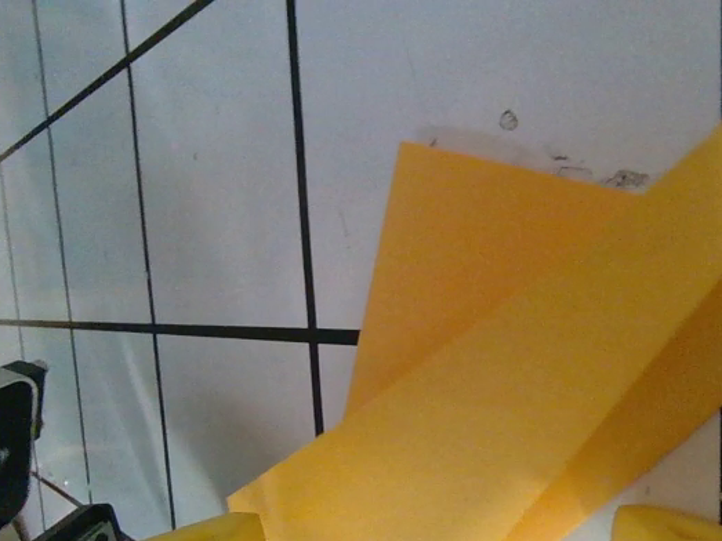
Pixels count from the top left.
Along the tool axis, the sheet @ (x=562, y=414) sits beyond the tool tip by 9 mm.
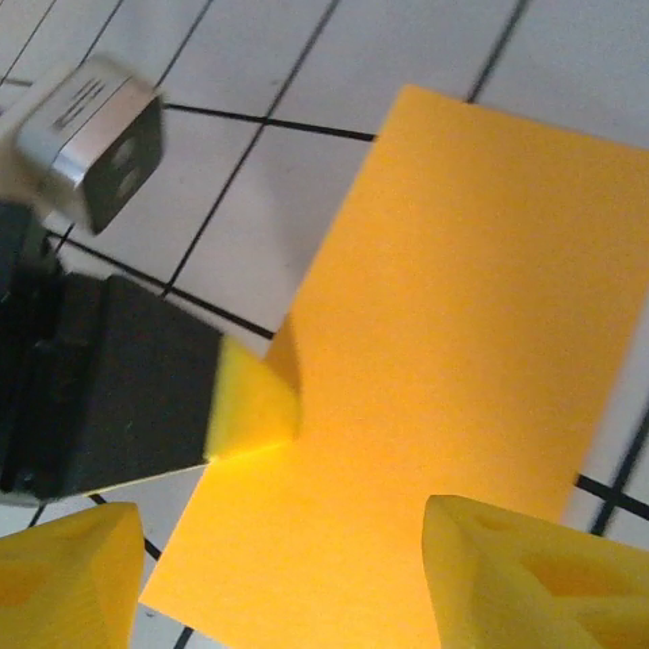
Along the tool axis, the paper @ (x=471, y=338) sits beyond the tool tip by 98 mm.
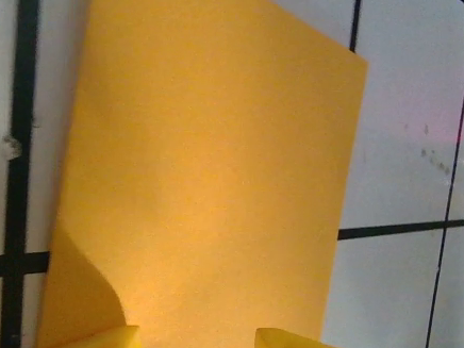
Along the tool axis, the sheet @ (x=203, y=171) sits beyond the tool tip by 24 mm.
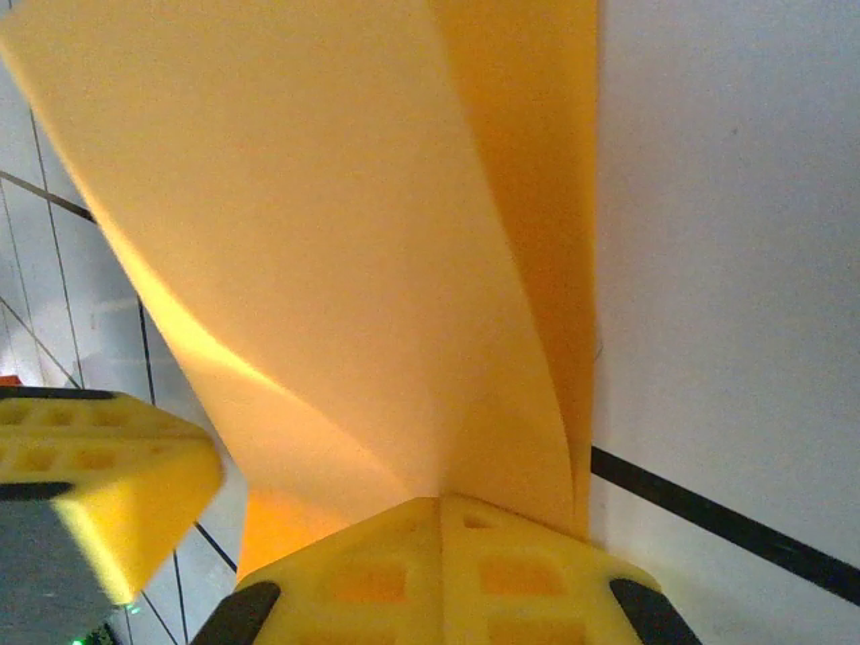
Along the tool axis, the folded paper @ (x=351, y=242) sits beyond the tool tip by 11 mm.
